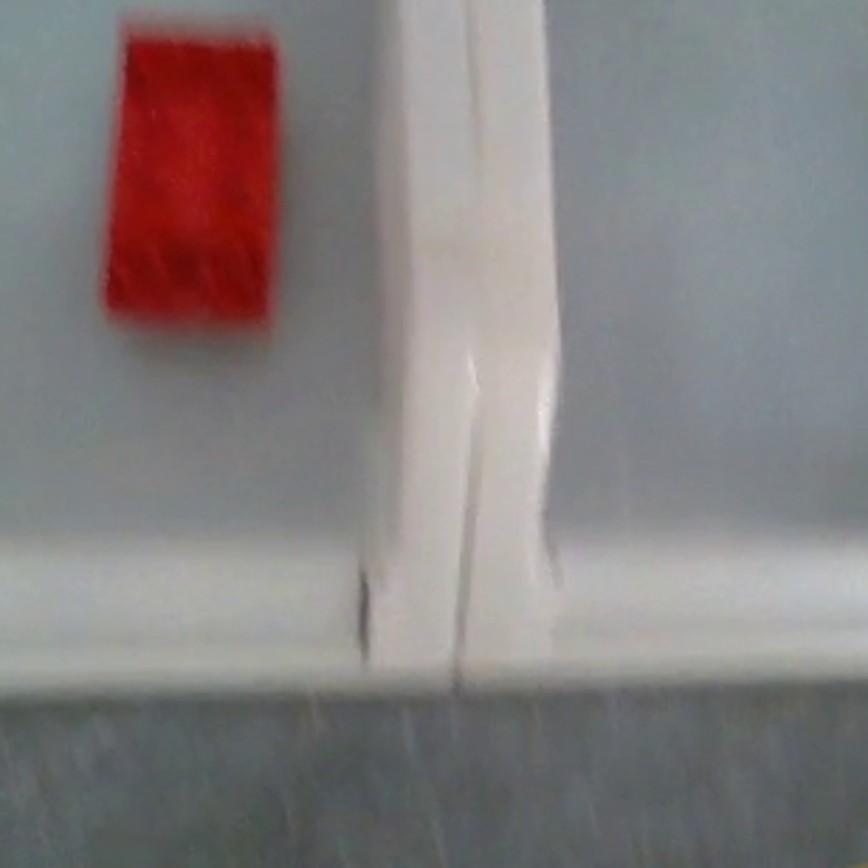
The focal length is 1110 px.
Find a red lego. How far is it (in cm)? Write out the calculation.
Pixel: (195, 184)
Edges: (187, 324), (203, 35)
Size in the image = √((203 − 187)² + (324 − 35)²) = 289 px
Physical size ≈ 6.0 cm
Depth = focal length × physical size / size in the image = 1110 × 6.0 / 289 = 23.0 cm
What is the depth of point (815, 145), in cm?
26.1
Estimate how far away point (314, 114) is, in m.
0.245
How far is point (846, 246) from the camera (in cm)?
25.5
